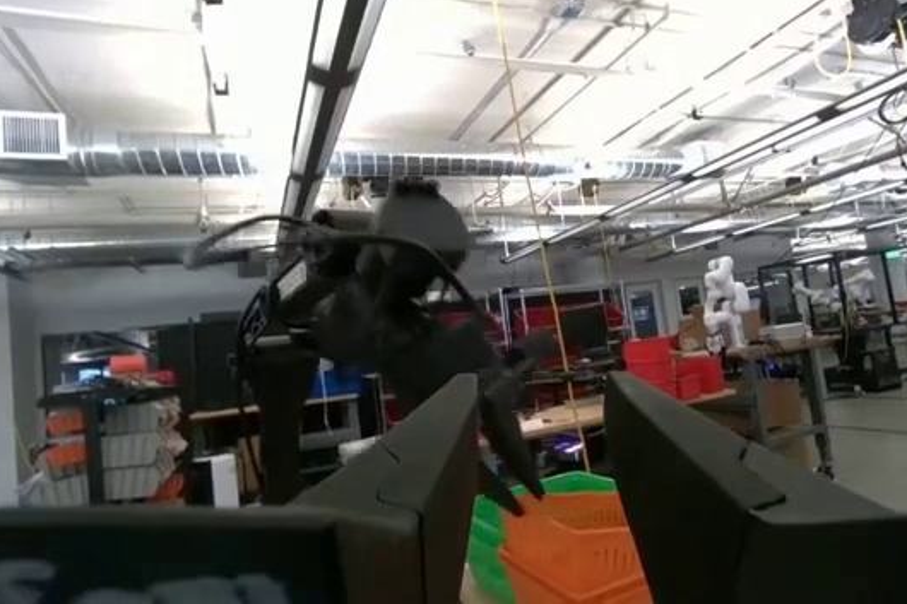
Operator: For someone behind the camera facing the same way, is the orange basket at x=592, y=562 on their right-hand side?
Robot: yes
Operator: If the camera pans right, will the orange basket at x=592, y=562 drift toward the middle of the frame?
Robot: yes
